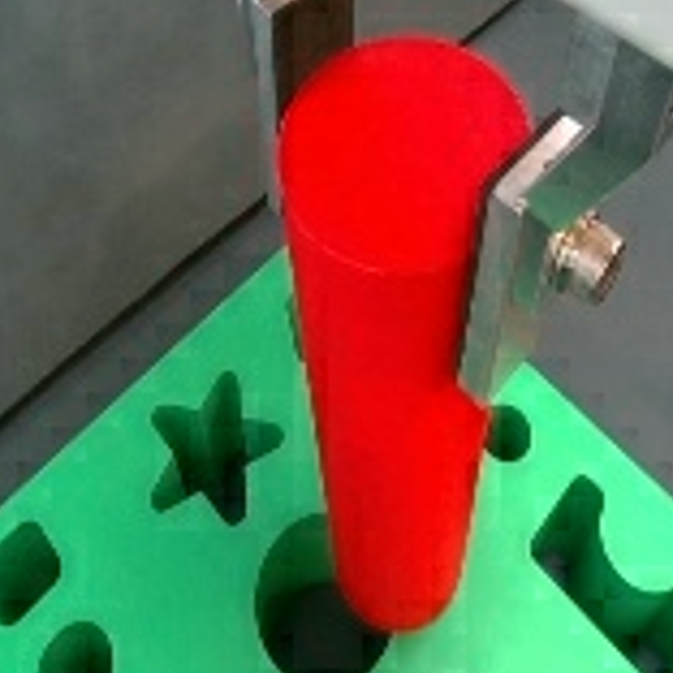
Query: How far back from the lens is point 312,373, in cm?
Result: 16cm or so.
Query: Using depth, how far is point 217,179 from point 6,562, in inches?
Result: It's about 8in.
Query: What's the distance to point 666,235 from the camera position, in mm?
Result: Its depth is about 407mm.
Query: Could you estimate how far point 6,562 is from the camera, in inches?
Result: 10in, roughly.
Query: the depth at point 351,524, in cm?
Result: Its depth is about 19cm.
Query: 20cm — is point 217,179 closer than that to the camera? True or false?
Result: false
